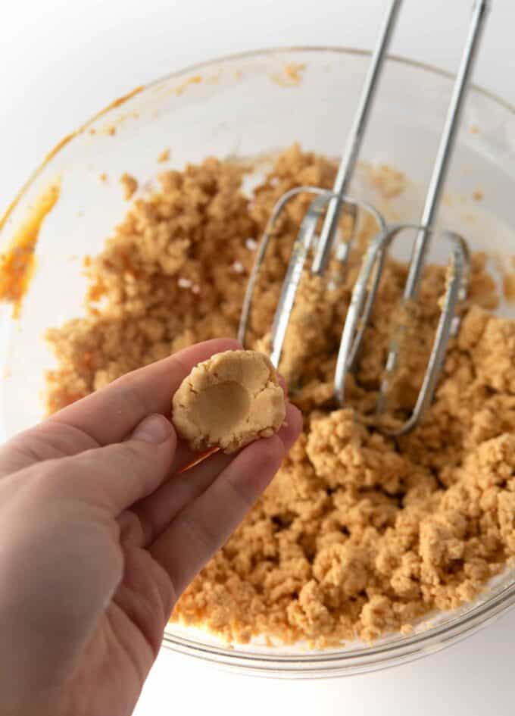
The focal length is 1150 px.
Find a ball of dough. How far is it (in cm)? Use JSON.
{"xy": [229, 401], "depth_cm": 38.2}
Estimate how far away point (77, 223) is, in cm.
46.2
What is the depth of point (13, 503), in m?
0.305
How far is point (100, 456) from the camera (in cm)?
32.3
